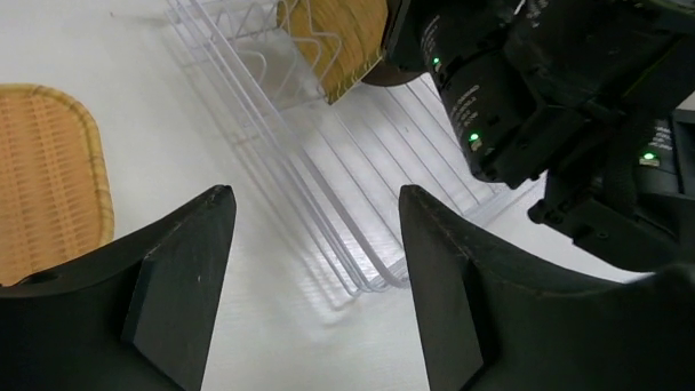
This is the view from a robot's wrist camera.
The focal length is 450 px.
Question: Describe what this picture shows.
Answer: A white wire rack holding a yellowish-brown woven item stands on a white surface, with a tan woven plate at the left, a black robot arm with green lights at the upper right, and two black gripper fingers in the foreground.

Question: Left or right of the gripper: the orange woven plate located at <22, 178>?
Answer: left

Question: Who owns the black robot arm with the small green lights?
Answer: The photo doesn't show who owns the robot arm, so I can't tell.

Question: What's the distance to the orange woven plate located at <22, 178> from the camera position? Use inches.
Answer: 14.1 inches

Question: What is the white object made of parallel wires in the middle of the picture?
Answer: It is a wire rack, like one used for drying dishes.

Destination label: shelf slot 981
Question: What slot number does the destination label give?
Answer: The destination label gives shelf slot 981.

